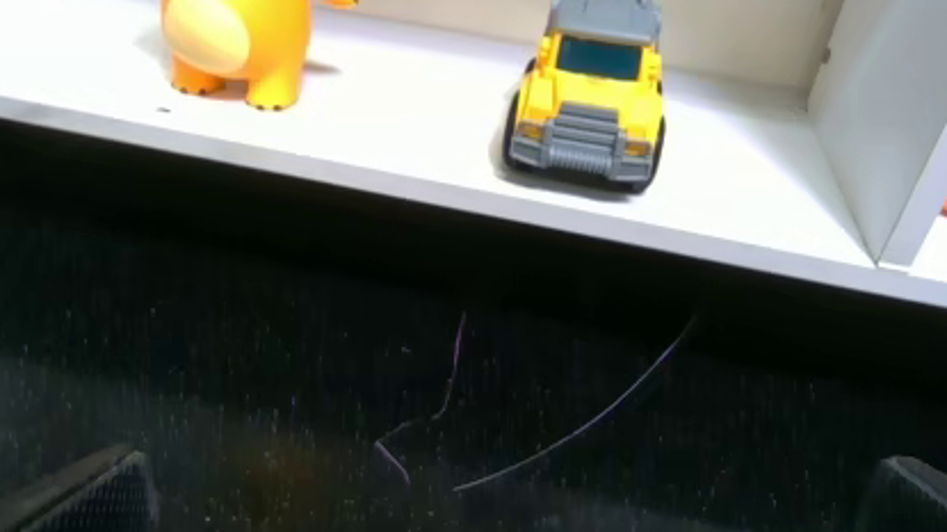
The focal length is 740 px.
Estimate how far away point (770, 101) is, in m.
0.41
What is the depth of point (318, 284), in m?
0.39
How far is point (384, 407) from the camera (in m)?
0.33
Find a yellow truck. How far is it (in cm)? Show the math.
Position in the image: (594, 81)
Opposite edges: (527, 64), (663, 92)
Apparent span = √((663 − 527)² + (92 − 64)²) = 139 px
Actual span ≈ 5.5 cm
Distance = focal length × actual span ÷ apparent span = 740 × 5.5 ÷ 139 = 29.3 cm
